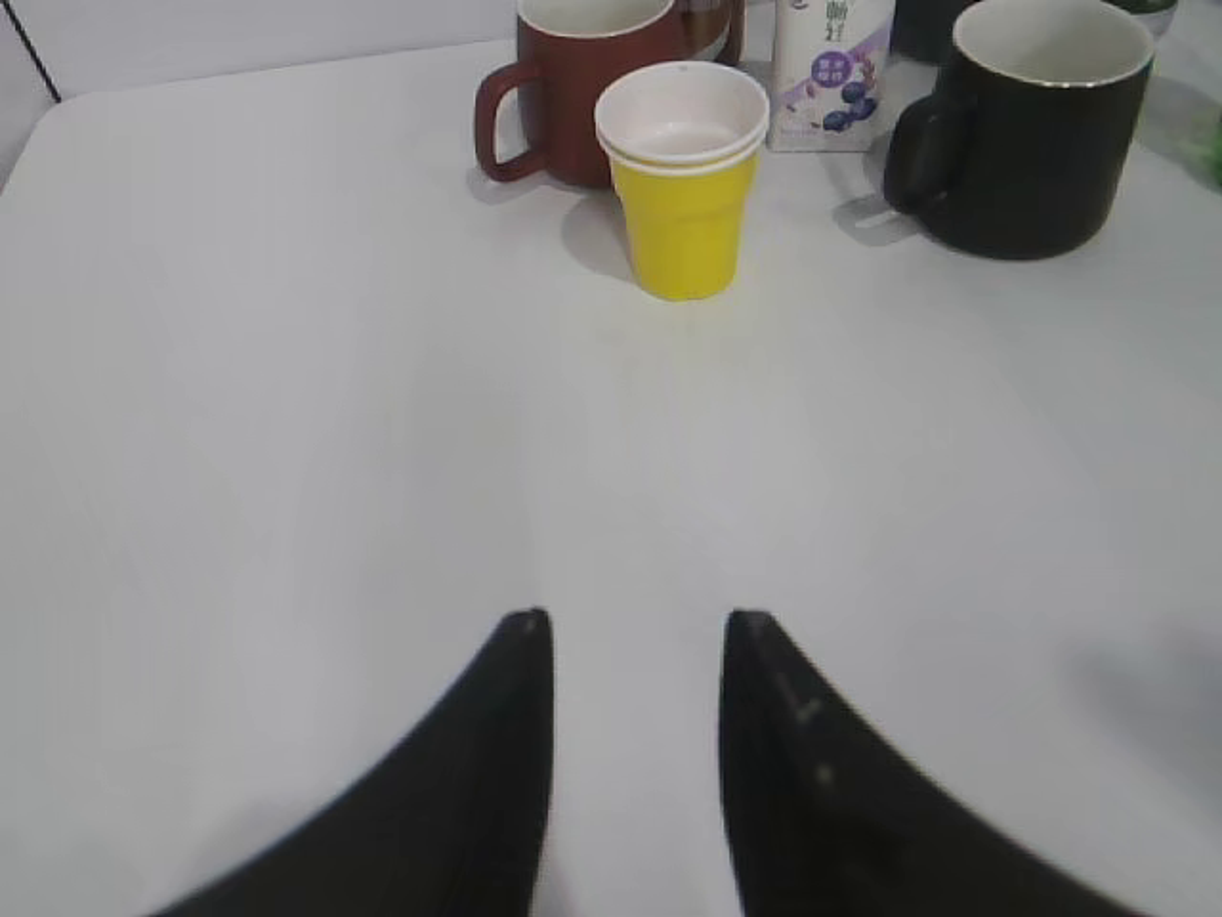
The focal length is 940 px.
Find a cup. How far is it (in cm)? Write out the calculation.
Position in the image: (1003, 161)
Opposite edges: (933, 95), (1125, 153)
Span in pixels = √((1125 − 933)² + (153 − 95)²) = 201 px
Real span ≈ 8.4 cm
Distance = focal length × real span ÷ span in pixels = 940 × 8.4 ÷ 201 = 39.3 cm
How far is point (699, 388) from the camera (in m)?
0.388
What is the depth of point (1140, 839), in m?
0.260
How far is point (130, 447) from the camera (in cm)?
39.1
